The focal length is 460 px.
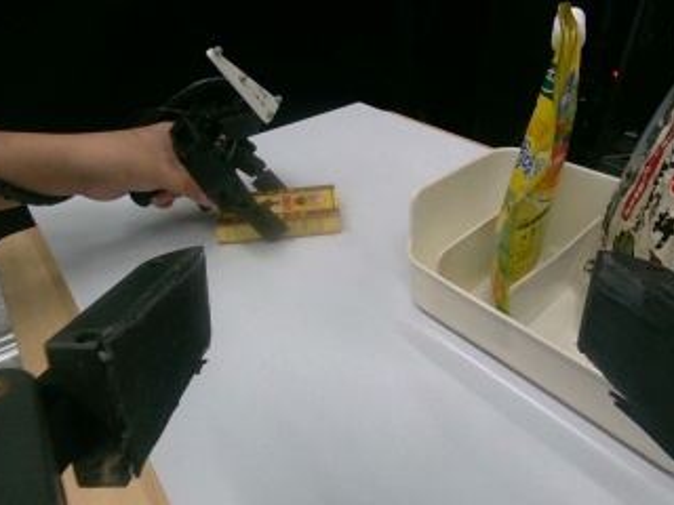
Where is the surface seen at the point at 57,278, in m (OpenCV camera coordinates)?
(-0.262, 0.025, 0.436)

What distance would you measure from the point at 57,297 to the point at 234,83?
0.817ft

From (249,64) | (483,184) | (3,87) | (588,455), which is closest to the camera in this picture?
(588,455)

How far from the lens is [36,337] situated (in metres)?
0.382

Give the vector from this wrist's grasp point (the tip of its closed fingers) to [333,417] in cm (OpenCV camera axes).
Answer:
(-1.4, 9.7, 17.5)

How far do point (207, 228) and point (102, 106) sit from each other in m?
0.827

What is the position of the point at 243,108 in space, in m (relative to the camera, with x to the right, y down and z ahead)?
(-0.080, -0.125, 0.396)

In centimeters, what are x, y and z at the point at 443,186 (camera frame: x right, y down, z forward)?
(8.1, -5.0, 34.4)

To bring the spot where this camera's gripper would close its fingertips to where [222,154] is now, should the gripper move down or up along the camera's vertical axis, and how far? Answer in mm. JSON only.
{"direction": "up", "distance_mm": 92}

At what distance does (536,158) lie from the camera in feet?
0.906

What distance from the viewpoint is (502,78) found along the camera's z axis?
1.423 metres

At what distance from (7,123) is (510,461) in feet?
3.854

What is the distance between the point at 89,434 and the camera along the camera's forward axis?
6.6cm

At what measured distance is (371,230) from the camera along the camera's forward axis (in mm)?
454

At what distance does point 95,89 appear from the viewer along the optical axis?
42.35 inches

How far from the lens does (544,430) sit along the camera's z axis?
0.270m

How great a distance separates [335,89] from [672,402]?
5.066 ft

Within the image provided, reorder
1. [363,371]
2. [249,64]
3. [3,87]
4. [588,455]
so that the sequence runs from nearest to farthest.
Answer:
1. [588,455]
2. [363,371]
3. [3,87]
4. [249,64]

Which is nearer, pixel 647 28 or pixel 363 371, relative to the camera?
pixel 363 371

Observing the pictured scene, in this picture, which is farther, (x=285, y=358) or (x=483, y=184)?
(x=483, y=184)

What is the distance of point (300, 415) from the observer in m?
0.289

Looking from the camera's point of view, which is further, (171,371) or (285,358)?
(285,358)

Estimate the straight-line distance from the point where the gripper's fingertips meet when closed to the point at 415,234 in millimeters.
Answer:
234

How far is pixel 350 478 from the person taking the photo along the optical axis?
254 millimetres

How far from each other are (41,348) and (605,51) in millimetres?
1813

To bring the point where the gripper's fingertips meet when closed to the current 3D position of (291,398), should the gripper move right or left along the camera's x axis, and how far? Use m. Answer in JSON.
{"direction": "left", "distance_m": 0.041}

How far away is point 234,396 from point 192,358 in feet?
0.766
